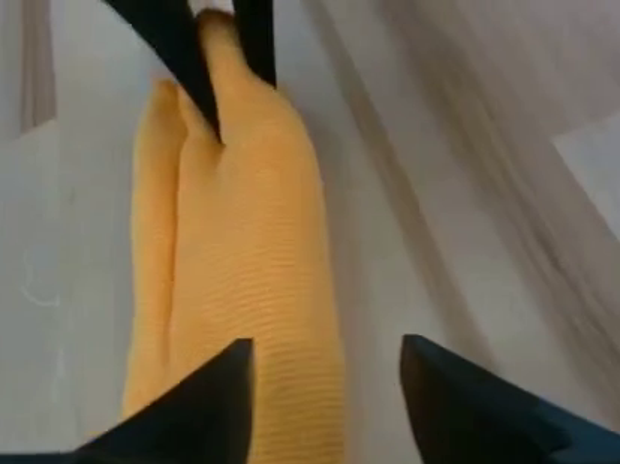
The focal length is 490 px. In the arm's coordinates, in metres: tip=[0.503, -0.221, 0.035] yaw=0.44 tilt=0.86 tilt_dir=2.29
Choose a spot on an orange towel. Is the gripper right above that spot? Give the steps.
Orange towel: at (231, 244)
Spot straight below the gripper: (342, 380)
Error right in the picture ≈ -0.028 m
Error up in the picture ≈ 0.040 m
Picture right, in the arm's axes = (cos(yaw), sin(yaw)) = (cos(0.44), sin(0.44)) = (0.905, 0.426)
Picture up, in the arm's axes = (-sin(yaw), cos(yaw)) = (-0.426, 0.905)
Move = error right × picture right + error up × picture up = -0.028 × (0.905, 0.426) + 0.040 × (-0.426, 0.905) = (-0.042, 0.024) m
New position = tip + move = (0.503, -0.221) + (-0.042, 0.024) = (0.461, -0.197) m
Distance to move = √((-0.042)² + 0.024²) = 0.048 m
Lined up (within 0.02 m)? 0.048 ≥ 0.02, so no
